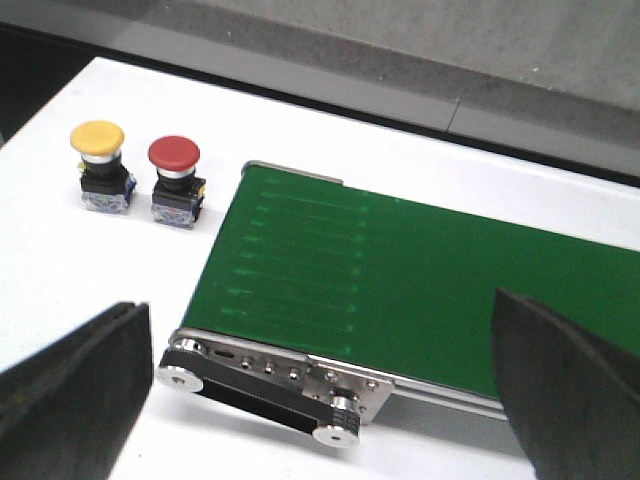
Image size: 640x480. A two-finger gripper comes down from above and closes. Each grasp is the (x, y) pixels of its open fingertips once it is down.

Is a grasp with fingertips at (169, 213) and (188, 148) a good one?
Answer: Yes

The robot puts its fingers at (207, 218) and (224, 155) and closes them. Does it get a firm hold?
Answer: No

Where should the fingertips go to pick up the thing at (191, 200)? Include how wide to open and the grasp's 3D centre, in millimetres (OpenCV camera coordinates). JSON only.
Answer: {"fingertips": [[137, 181], [214, 176]], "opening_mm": 60, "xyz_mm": [-118, -32, 402]}

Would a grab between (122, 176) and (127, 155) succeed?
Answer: No

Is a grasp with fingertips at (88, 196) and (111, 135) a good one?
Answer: Yes

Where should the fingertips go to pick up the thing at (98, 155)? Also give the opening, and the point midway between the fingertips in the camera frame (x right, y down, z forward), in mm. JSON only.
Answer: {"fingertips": [[64, 160], [140, 168]], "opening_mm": 59, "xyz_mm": [-177, -43, 401]}

